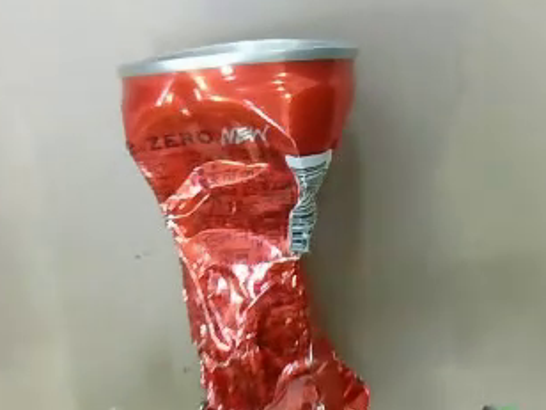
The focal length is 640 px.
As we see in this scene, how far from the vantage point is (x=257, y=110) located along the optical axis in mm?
114

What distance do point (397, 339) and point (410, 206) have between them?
39mm

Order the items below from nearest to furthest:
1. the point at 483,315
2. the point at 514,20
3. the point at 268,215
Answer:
the point at 268,215, the point at 514,20, the point at 483,315

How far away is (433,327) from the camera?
0.178 meters

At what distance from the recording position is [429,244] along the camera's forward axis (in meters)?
0.172

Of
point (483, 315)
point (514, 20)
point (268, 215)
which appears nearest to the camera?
point (268, 215)

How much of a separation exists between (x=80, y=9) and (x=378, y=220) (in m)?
0.096

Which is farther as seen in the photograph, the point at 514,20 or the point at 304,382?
the point at 514,20

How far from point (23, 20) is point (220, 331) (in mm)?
97

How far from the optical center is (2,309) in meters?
0.177

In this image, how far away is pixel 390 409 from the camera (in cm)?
18.4

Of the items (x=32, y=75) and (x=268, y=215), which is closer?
(x=268, y=215)

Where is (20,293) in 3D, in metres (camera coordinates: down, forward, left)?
(0.025, 0.176, 0.074)

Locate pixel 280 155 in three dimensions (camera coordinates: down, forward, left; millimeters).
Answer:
(-9, 117, -1)

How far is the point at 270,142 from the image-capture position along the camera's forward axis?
116 millimetres

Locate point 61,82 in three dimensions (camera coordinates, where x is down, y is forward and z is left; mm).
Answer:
(-33, 161, 56)

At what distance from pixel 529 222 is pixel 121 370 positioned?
125 mm

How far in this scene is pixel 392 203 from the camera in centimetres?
16.9

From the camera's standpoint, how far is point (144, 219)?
170 millimetres

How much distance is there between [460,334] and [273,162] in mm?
93

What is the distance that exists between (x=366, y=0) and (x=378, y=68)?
1.8cm

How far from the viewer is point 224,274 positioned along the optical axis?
0.127 meters
